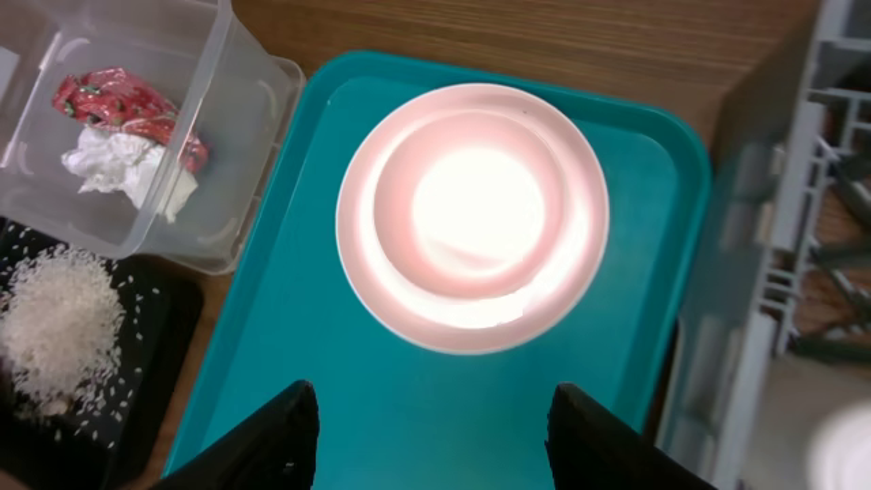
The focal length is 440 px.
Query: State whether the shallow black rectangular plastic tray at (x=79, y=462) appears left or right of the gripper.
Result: From what I can see, left.
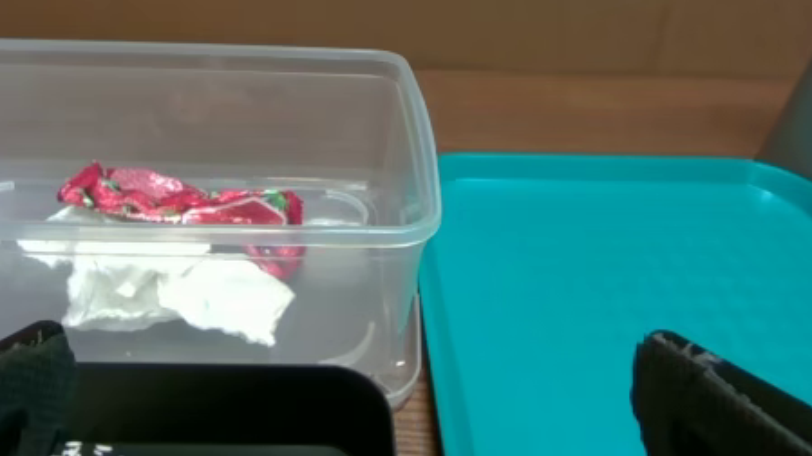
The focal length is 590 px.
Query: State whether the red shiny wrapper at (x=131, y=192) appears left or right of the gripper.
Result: From what I can see, left.
